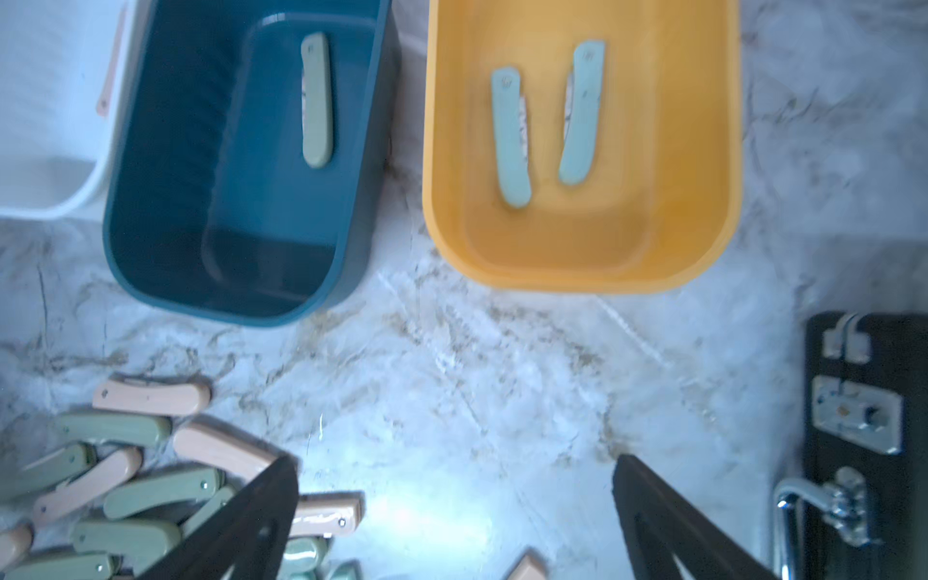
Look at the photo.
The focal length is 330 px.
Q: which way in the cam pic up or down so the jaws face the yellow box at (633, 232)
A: up
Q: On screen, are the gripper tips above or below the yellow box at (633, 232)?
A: below
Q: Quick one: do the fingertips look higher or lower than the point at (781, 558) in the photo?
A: higher
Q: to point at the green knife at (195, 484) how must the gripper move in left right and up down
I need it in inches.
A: left by 7.8, then down by 5.8
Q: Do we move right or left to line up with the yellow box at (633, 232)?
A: right
